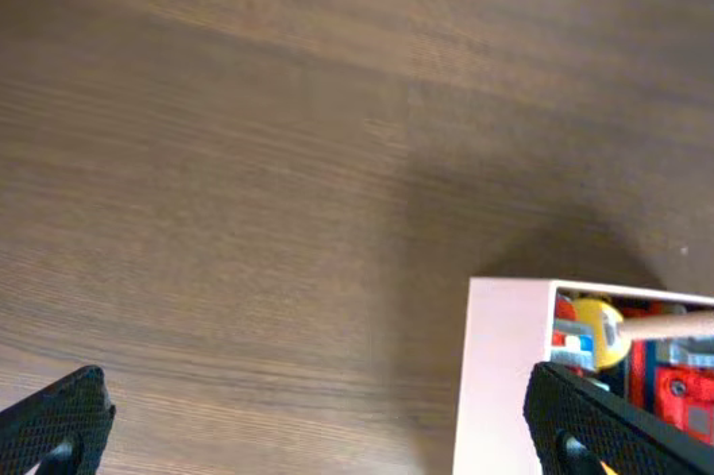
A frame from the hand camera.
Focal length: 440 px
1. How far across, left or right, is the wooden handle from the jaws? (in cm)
24.4 cm right.
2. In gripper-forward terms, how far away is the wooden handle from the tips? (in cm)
15.2 cm or so.
